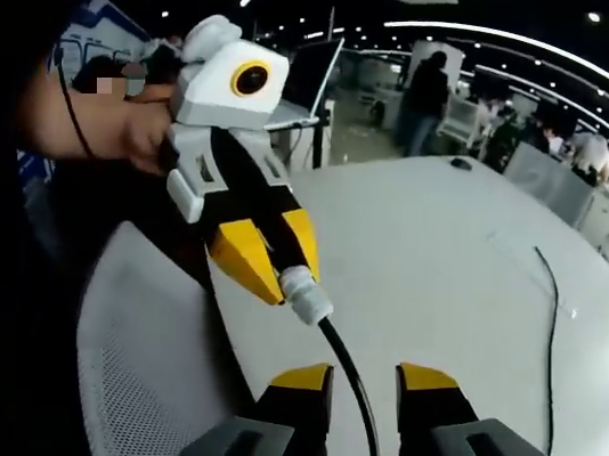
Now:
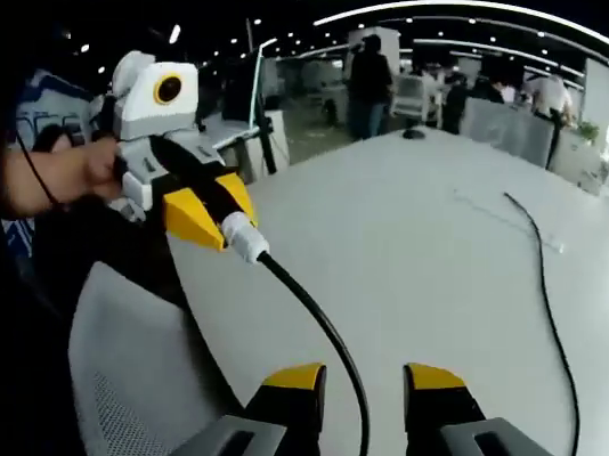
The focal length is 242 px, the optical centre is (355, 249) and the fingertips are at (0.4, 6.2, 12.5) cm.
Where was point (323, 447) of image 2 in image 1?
[328, 448]
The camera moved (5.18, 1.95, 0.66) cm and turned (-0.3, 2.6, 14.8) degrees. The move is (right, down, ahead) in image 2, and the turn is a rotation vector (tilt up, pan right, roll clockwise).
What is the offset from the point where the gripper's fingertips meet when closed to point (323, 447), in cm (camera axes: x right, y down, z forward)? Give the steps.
Same point in image 1: (328, 448)
Lens distortion: too large to triangulate
Depth ≈ 18.3 cm
Right of the camera ≈ -3.3 cm
Down from the camera ≈ 20.2 cm
From the fingertips = (right, down, depth) - fingertips = (-3.3, 20.2, 18.3) - (0.4, 6.2, 12.5) = (-3.7, 14.0, 5.8) cm
Between the fingers? no
